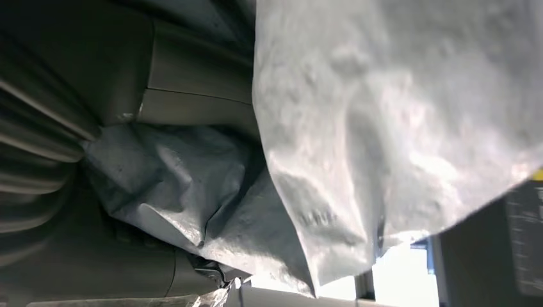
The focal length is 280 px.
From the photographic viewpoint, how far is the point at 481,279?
0.241 m

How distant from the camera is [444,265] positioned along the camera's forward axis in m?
0.253

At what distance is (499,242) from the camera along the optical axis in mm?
233

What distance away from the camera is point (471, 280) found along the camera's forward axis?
0.800ft

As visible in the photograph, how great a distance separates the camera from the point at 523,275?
22.6 centimetres

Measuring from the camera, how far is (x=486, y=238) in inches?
9.36

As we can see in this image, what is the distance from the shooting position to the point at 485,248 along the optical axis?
0.238 meters
